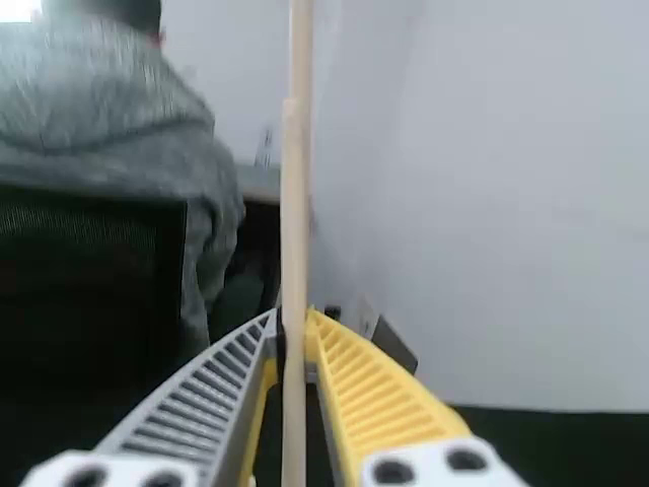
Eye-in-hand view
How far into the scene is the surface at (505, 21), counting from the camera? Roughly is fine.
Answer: 1017 mm
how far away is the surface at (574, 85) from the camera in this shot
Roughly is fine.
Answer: 833 mm
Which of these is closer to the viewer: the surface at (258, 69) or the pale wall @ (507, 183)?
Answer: The pale wall @ (507, 183)
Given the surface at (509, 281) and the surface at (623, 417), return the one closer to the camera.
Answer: The surface at (623, 417)
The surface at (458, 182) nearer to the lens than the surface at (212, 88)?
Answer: Yes
